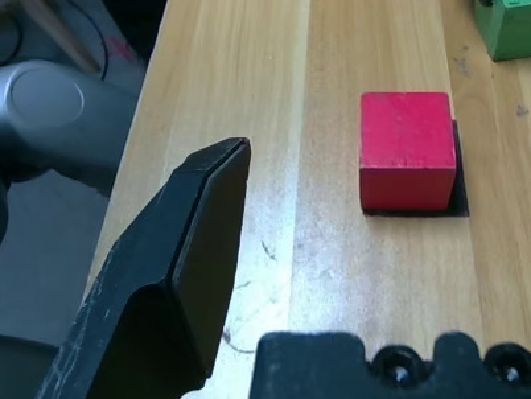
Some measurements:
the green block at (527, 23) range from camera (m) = 0.27
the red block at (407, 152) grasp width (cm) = 4
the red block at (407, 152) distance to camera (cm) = 21
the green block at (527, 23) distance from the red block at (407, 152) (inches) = 4
